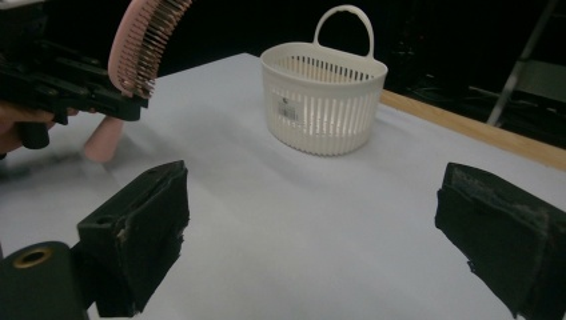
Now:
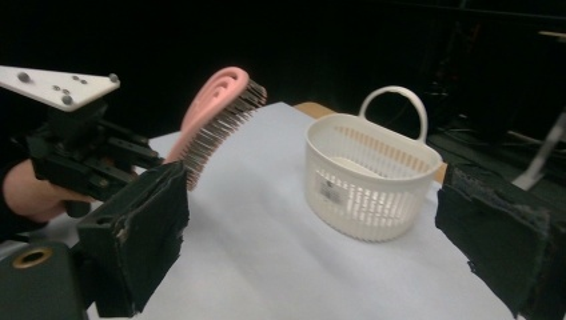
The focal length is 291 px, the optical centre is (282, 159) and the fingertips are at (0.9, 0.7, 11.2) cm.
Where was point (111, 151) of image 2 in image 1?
[61, 70]
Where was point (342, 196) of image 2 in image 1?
[298, 111]
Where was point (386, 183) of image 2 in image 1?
[337, 88]
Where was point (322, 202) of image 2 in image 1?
[281, 122]
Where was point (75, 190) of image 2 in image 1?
[23, 103]
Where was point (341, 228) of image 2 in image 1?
[301, 147]
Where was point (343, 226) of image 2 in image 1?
[303, 143]
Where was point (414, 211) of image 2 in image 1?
[368, 120]
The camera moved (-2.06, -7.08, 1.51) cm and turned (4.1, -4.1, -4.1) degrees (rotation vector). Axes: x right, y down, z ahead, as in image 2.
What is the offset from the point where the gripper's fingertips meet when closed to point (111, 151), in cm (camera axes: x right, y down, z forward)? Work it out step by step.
In image 1: (61, 70)
Lens distortion: small
Without the rotation = (61, 70) rotated by (-4.1, 4.1, 4.1) degrees = (102, 82)
Shift in y = 82 - 151 = -69 px
Pixels from centre = 82 - 159 = -77 px
Depth = (focal length * move down - pixels from centre * move ahead) / shift = (291 * (-7.08) - (-77) * 1.51) / (-69) = (-2060.28 - (-116.27)) / (-69) = -1944.01 / (-69) = 28.2 cm
Right of the camera ~ -16.8 cm
Down from the camera ~ -0.8 cm
Offset = (right, down, depth) - fingertips = (-16.8, -0.8, 28.2) - (0.9, 0.7, 11.2) = (-17.7, -1.5, 17.0) cm
Between the fingers? no
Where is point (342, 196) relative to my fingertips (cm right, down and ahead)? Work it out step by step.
In image 1: (298, 111)
Lens distortion: small
Without the rotation = (298, 111) rotated by (-4.1, 4.1, 4.1) degrees = (321, 134)
Shift in y = 134 - 196 = -62 px
Pixels from centre = 134 - 159 = -25 px
Depth = (focal length * move down - pixels from centre * move ahead) / shift = (291 * (-7.08) - (-25) * 1.51) / (-62) = (-2060.28 - (-37.75)) / (-62) = -2022.53 / (-62) = 32.6 cm
Right of the camera = (x - centre x) * depth / focal length = (342 - 282) * 32.6 / 291 = 6.7 cm
Down from the camera = (y - centre y) * depth / focal length = (196 - 159) * 32.6 / 291 = 4.1 cm
Offset = (right, down, depth) - fingertips = (6.7, 4.1, 32.6) - (0.9, 0.7, 11.2) = (5.8, 3.4, 21.4) cm
Between the fingers? no
